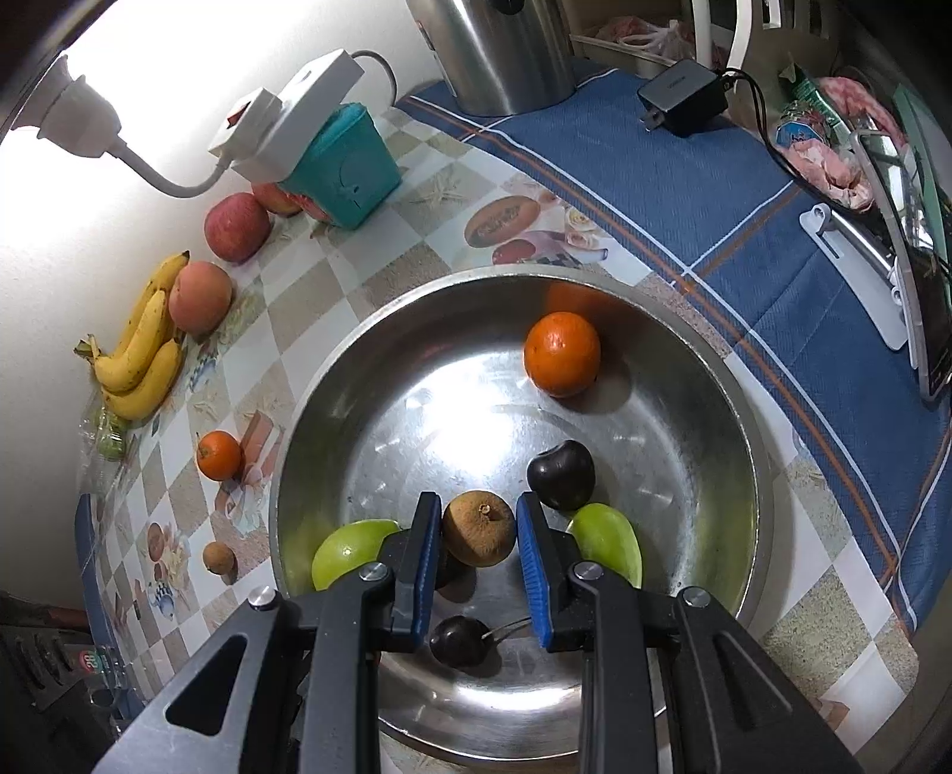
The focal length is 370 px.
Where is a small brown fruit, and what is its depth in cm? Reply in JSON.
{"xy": [477, 520], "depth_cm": 11.8}
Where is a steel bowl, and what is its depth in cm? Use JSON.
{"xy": [424, 399], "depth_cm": 19.1}
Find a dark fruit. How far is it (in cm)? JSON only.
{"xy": [457, 643], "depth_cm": 13.6}
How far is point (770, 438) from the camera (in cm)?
13.0
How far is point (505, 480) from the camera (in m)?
0.168
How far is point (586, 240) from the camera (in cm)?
18.7
